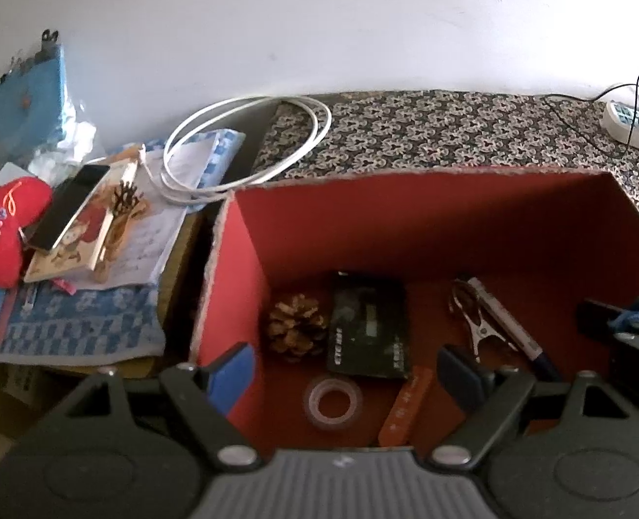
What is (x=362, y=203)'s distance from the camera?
0.251 m

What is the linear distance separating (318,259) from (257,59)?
43.0 cm

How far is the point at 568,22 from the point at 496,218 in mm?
491

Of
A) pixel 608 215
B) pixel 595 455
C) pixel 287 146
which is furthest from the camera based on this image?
pixel 287 146

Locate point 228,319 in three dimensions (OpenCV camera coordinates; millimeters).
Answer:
(-55, 36, 212)

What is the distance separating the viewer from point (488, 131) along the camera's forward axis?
0.466m

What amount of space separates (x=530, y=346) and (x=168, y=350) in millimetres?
338

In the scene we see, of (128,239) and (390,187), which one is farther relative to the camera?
(128,239)

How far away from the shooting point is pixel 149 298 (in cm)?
36.4

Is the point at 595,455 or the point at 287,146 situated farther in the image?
the point at 287,146

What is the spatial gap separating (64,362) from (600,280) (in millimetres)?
552

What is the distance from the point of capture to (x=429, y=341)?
0.281 meters

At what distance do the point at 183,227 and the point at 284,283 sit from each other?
18.9 cm

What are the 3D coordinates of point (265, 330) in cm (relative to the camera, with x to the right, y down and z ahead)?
(-4.5, 5.8, 29.5)

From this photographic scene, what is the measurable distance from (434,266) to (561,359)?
0.140 m

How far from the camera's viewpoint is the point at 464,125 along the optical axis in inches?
18.97

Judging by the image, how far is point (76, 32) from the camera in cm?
46.2

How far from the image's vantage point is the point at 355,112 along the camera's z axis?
530 mm

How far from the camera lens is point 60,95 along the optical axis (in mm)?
490

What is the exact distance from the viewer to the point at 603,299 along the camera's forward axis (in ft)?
0.765

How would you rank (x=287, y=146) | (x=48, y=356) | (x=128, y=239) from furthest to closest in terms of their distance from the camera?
(x=287, y=146) > (x=128, y=239) > (x=48, y=356)

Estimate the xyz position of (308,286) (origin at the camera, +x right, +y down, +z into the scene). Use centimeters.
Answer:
(-1.0, 2.4, 32.1)

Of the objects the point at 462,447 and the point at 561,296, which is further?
the point at 561,296
